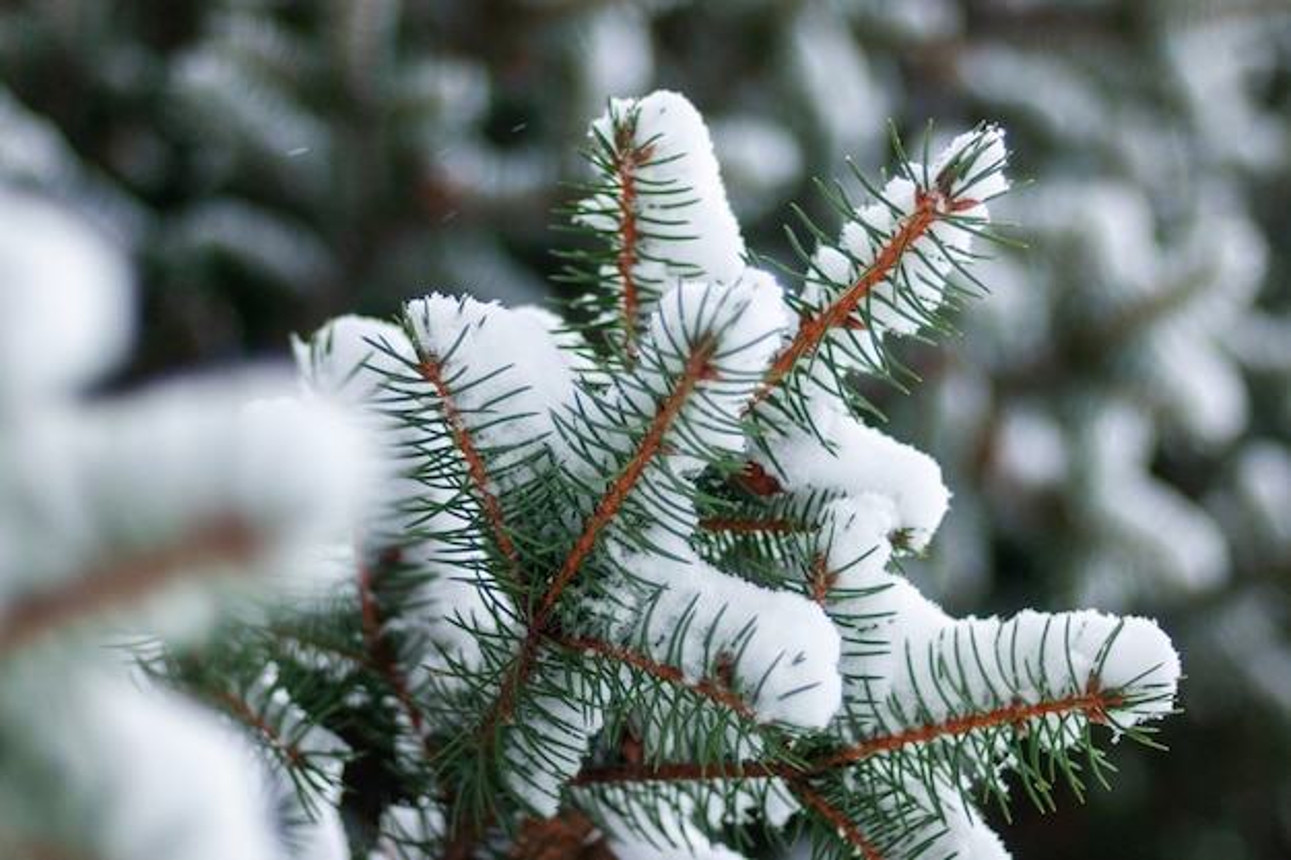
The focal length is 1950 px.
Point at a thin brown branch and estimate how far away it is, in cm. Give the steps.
Pixel: (867, 747)
Endpoints: (578, 784), (1122, 702)
Size in pixels = √((1122 - 578)² + (784 - 702)²) = 550 px
True size ≈ 13.0 cm
Distance = focal length × true size / size in pixels = 1950 × 13.0 / 550 = 46.1 cm
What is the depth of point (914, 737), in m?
0.470
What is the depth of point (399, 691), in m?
0.518
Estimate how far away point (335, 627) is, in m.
0.520
